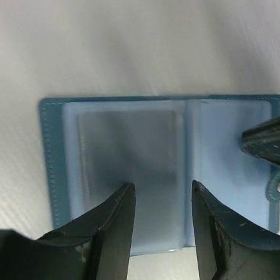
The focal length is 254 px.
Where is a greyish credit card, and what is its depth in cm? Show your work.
Location: (128, 146)
Edges: (83, 181), (180, 179)
Span in the image = sqrt((180 - 83)^2 + (181 - 179)^2) = 97 px
Actual span: about 5.8 cm
Depth = focal length * actual span / span in the image = 254 * 5.8 / 97 = 15.2 cm
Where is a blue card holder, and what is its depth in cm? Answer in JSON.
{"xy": [54, 162], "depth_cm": 14.4}
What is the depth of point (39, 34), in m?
0.13
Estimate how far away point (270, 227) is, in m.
0.19
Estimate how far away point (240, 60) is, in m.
0.16
